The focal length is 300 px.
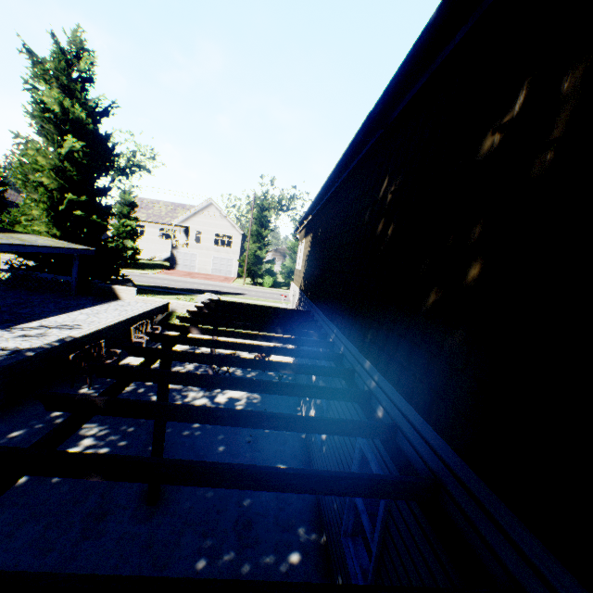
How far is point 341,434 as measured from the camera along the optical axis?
3.01m

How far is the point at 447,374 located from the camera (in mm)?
2352

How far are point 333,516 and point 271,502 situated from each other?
5.19 ft

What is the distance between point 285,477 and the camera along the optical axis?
2.15m

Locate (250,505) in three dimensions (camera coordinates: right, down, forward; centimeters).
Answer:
(-89, 403, 572)

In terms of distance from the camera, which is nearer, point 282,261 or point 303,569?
point 303,569

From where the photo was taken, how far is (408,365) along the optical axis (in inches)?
118

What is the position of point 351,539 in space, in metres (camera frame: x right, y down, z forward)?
(0.77, 3.38, 4.12)

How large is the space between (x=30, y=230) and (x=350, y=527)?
22873 millimetres

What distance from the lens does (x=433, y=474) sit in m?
2.38

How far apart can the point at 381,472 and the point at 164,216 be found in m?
54.6

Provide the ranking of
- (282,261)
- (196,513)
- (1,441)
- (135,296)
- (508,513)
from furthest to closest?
(282,261), (135,296), (1,441), (196,513), (508,513)

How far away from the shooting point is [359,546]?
4.06 meters

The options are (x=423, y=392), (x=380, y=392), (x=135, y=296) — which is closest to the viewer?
(x=423, y=392)

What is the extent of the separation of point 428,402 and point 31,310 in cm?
1715

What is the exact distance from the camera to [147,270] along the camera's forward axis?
41000 millimetres

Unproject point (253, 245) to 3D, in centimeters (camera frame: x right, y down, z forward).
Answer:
(-579, -690, 3981)

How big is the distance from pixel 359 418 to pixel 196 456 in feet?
15.2

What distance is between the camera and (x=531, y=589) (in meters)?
1.48

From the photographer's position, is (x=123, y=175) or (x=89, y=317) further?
(x=123, y=175)

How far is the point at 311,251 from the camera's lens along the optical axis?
1205 centimetres

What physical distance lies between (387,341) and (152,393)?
8.67 metres
